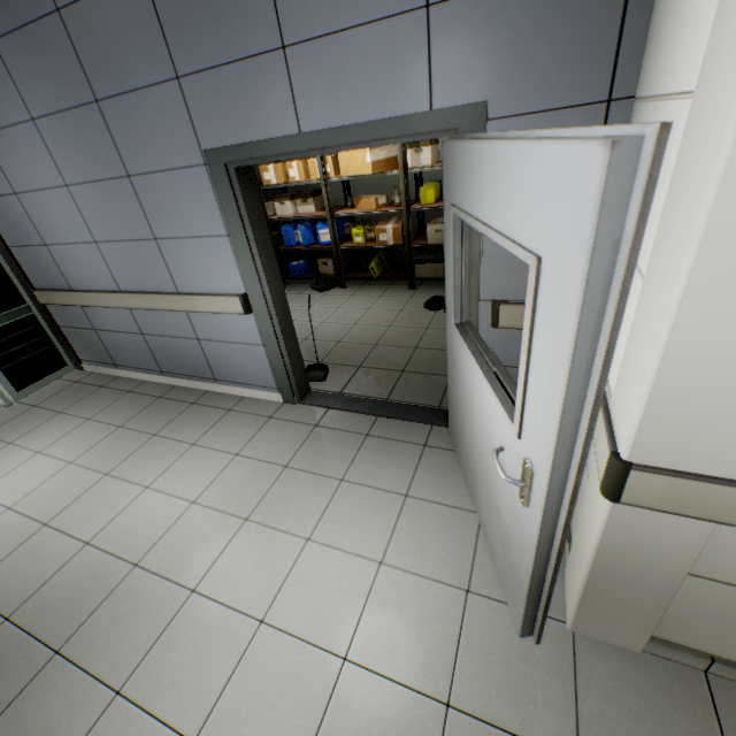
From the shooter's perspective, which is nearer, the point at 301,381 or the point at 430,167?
the point at 301,381

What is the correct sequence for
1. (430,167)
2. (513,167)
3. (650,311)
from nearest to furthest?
(650,311) → (513,167) → (430,167)

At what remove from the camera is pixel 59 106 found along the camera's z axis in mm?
2814

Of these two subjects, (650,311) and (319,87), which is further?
(319,87)

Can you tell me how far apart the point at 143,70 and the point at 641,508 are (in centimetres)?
360

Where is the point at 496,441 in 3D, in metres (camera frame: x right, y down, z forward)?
(0.58, 0.33, 1.68)

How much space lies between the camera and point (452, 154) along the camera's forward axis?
1.75 meters

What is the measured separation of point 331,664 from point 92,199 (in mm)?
3924

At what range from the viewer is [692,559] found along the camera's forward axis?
127 cm

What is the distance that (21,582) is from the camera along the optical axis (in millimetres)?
2373

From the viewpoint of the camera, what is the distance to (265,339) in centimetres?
329

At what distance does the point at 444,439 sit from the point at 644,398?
198 centimetres

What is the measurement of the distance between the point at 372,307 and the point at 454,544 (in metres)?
3.80

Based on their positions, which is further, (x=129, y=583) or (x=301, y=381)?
(x=301, y=381)

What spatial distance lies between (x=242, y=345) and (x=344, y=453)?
1451 millimetres

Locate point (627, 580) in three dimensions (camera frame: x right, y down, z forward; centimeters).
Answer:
(102, 83, 145)

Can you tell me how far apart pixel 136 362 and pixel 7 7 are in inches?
120

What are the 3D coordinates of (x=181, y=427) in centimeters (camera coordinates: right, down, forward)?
(-181, 57, 356)

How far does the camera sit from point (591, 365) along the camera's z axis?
0.95 metres

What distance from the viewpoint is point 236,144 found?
8.02 ft

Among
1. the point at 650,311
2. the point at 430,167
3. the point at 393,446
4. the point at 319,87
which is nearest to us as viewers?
the point at 650,311

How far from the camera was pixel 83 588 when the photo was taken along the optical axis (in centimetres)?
228

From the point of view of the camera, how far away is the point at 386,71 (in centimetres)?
192
